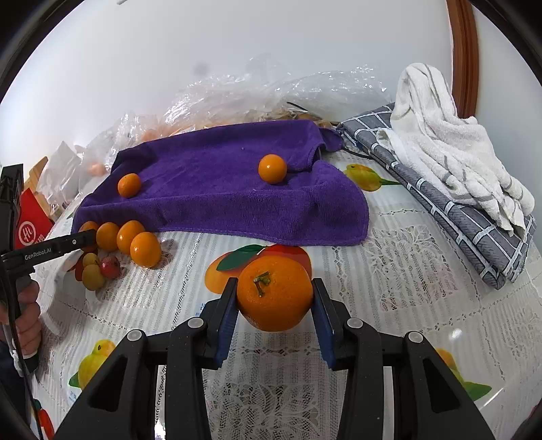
Question: To be horizontally centred in the wrist-camera photo, does the mandarin need to move right or left?
Answer: Right.

Question: With the gripper camera view in mind, would the kumquat be narrower than 2.7 in?
Answer: Yes.

Question: Imagine someone sliding the mandarin over to the kumquat. Right or left, in the image?
Answer: Right.

